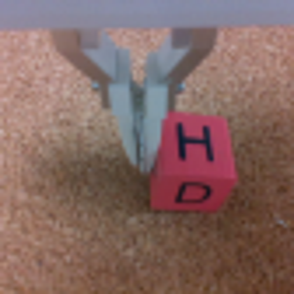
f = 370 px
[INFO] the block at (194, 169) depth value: 0.16 meters.
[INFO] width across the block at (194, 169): 0.03 meters.
